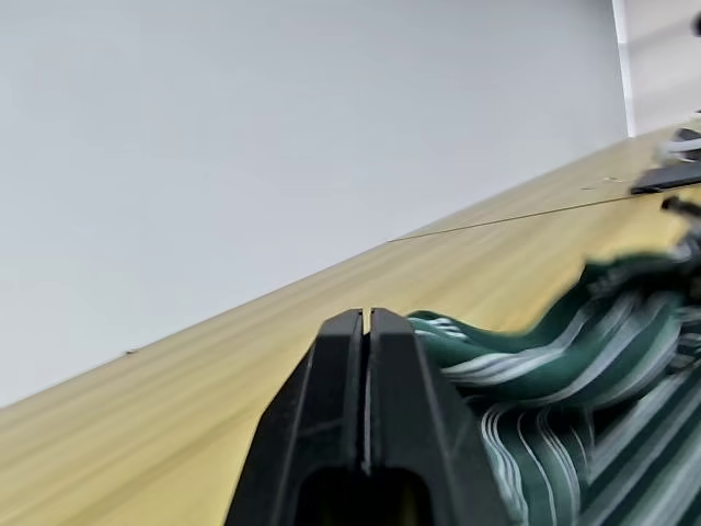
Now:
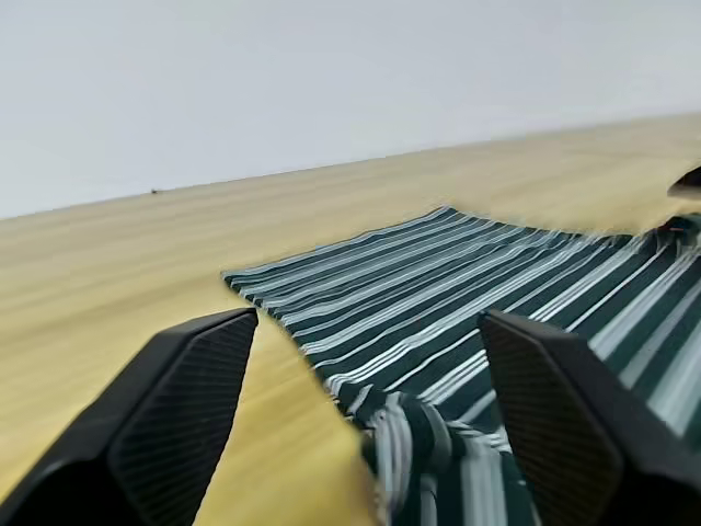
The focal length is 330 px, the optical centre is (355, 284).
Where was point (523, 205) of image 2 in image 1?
[471, 290]
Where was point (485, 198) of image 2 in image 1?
[438, 291]
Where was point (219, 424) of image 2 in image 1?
on the gripper
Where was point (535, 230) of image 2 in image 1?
hidden
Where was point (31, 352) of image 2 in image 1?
out of view
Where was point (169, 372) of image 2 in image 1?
on the gripper
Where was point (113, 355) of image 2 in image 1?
out of view
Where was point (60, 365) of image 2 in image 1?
out of view
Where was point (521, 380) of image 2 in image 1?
on the gripper
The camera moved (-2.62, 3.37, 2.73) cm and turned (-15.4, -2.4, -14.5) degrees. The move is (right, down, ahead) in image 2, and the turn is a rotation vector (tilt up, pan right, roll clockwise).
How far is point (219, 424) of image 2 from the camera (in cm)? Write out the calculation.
Match in image 1: it moves with the camera, so can't triangulate
Estimated depth: about 7.6 cm
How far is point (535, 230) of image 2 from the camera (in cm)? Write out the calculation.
Match in image 1: hidden, so can't triangulate
Estimated depth: about 38.2 cm
